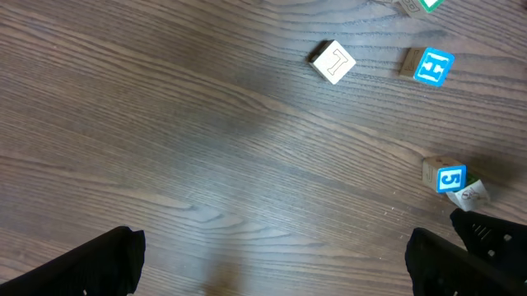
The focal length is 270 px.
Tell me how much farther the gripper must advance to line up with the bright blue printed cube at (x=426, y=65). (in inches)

7.5 inches

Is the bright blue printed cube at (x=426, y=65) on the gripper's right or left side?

Right

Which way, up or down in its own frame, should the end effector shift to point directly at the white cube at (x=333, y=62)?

Up

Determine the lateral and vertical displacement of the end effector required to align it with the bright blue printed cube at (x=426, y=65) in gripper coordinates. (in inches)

Right by 6.1 inches and up by 1.3 inches

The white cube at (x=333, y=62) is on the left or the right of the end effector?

Right

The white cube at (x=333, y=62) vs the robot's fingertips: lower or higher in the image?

Higher

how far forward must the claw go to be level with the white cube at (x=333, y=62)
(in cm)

19.3 centimetres

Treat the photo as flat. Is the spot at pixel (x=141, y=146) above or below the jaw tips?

Above

